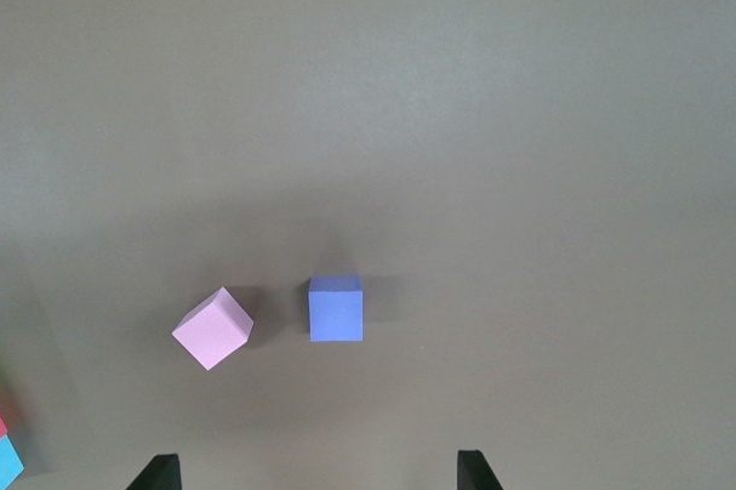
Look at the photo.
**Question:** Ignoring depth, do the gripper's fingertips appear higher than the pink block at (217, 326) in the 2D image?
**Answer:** no

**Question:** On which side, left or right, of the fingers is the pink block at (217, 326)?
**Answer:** left

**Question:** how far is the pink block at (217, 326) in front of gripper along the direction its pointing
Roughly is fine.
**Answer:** 36 centimetres

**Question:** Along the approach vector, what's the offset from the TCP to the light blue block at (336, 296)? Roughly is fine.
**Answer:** 36 centimetres

